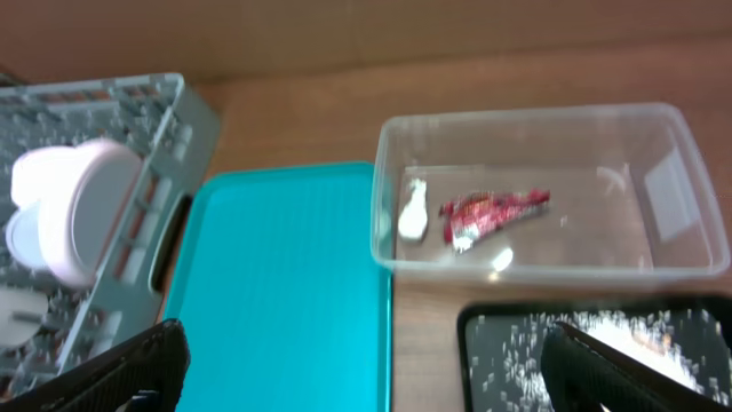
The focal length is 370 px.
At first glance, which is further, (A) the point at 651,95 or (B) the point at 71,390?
(A) the point at 651,95

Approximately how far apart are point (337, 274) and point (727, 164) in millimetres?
494

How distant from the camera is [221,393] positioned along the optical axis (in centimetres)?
44.2

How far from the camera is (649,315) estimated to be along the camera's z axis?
1.264 feet

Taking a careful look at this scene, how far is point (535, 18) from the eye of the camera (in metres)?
0.539

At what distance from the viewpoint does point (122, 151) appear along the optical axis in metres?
0.457

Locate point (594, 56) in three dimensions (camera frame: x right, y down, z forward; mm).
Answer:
(352, -225, 559)

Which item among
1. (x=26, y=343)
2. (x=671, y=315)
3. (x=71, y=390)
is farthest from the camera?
(x=26, y=343)

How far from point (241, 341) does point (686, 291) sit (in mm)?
506

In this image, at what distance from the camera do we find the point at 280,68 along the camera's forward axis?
0.674 metres

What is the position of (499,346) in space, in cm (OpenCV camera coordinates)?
(14.9, 15.4, 40.2)

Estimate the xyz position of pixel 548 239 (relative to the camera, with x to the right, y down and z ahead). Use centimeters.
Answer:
(22.4, 4.2, 44.6)

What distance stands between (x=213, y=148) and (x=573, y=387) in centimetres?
64.1

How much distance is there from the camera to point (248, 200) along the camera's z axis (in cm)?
56.4

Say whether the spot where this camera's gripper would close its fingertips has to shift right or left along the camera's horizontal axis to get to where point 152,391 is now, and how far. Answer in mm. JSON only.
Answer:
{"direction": "left", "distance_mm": 46}

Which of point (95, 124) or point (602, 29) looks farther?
point (95, 124)

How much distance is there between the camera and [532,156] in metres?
0.480

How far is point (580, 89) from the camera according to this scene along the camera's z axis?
0.538 metres

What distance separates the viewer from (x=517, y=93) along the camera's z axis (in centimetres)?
55.8

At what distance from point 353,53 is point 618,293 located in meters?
0.512

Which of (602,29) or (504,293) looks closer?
(504,293)

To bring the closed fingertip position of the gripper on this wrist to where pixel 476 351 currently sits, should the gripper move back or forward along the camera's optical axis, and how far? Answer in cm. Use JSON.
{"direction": "forward", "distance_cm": 31.0}

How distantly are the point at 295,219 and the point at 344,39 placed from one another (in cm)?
30.7

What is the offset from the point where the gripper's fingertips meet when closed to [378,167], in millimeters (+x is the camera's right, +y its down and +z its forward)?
(18, -77, 330)

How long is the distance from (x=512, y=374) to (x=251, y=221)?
39.1 centimetres

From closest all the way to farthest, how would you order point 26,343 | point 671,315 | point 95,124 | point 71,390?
point 71,390, point 671,315, point 26,343, point 95,124

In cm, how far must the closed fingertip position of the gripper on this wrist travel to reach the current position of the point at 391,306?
36.5
